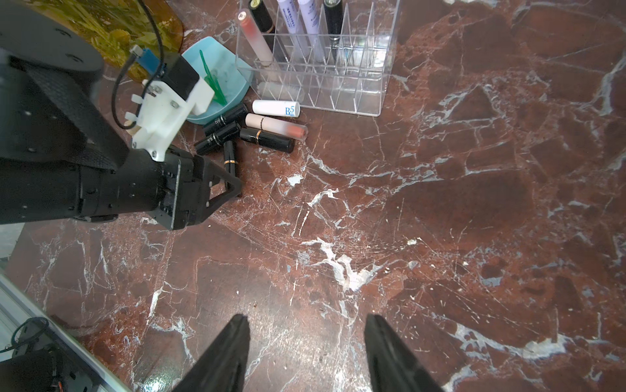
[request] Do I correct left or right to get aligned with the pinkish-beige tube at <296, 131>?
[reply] Left
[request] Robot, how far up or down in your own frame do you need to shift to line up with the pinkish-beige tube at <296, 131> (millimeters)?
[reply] 30 millimetres up
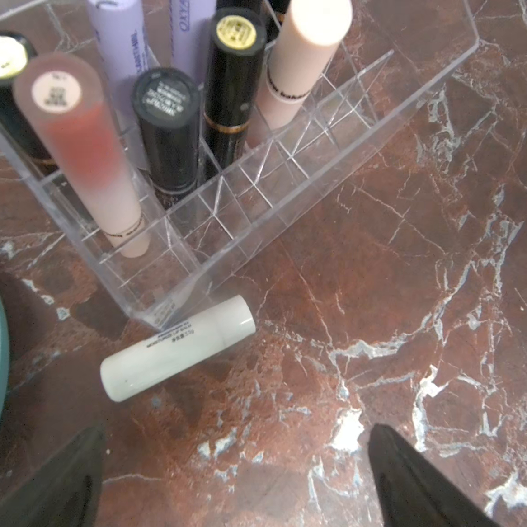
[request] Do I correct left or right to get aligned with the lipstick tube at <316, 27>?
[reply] Right
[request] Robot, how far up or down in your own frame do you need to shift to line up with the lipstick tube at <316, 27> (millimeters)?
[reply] 107 millimetres up
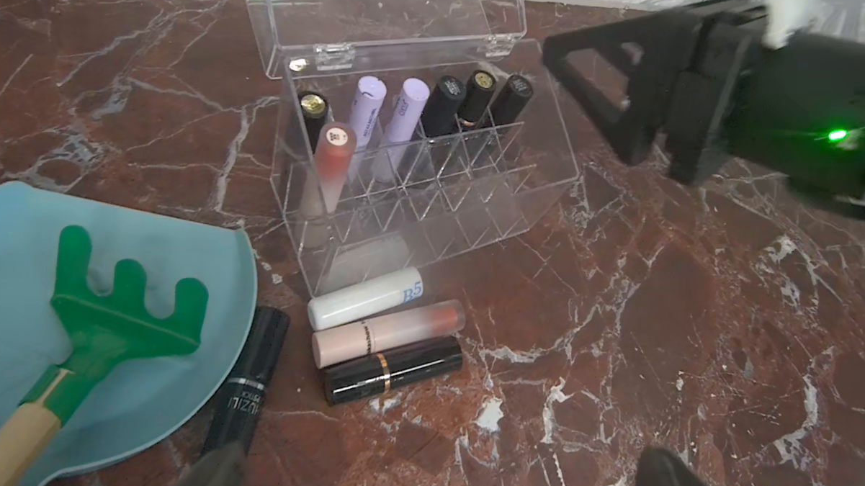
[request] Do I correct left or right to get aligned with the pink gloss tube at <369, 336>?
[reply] Left
